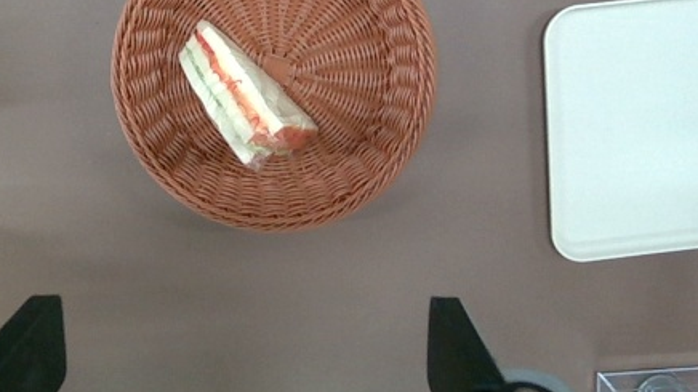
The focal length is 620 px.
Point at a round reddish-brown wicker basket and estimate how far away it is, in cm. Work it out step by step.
Location: (370, 2)
Edge pixels: (111, 70), (434, 70)
Size in pixels = 434 − 111 = 323 px
Real size ≈ 29.2 cm
Depth = focal length × real size ÷ size in pixels = 620 × 29.2 ÷ 323 = 56.0 cm
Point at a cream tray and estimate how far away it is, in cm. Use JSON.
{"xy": [677, 116], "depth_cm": 62.7}
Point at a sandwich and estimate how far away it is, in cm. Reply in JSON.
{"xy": [244, 92], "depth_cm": 51.9}
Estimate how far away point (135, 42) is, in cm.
56.4
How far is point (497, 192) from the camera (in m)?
0.641
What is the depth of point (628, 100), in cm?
62.3
